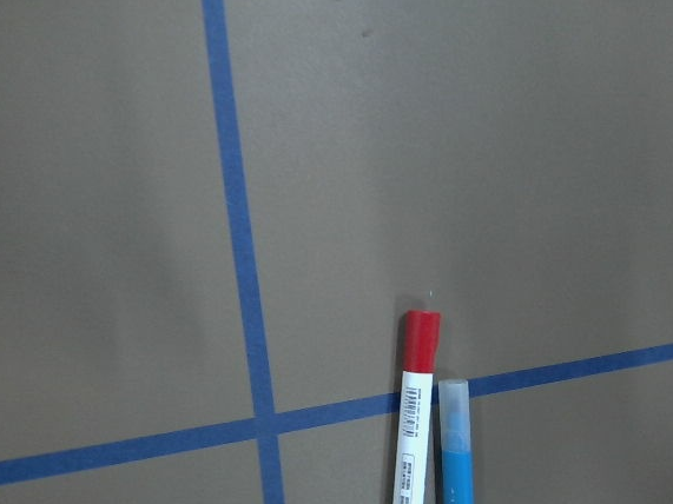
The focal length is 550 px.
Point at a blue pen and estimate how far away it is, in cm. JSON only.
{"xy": [453, 391], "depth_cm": 27.9}
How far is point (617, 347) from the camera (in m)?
0.323
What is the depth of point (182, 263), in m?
0.250
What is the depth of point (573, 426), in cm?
31.4
